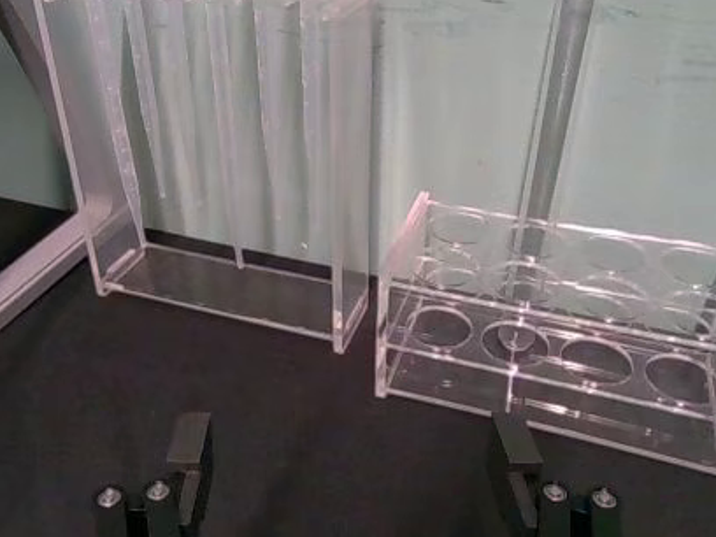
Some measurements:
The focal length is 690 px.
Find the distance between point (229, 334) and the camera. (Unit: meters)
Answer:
Approx. 0.37 m.
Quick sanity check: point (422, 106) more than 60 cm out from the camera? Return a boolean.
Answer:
False
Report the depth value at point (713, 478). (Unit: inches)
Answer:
Approx. 12 in.
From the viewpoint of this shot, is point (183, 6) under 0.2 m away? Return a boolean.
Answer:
False
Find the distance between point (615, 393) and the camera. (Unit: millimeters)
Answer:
Approx. 330 mm.
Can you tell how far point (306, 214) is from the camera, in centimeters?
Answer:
Approx. 41 cm.
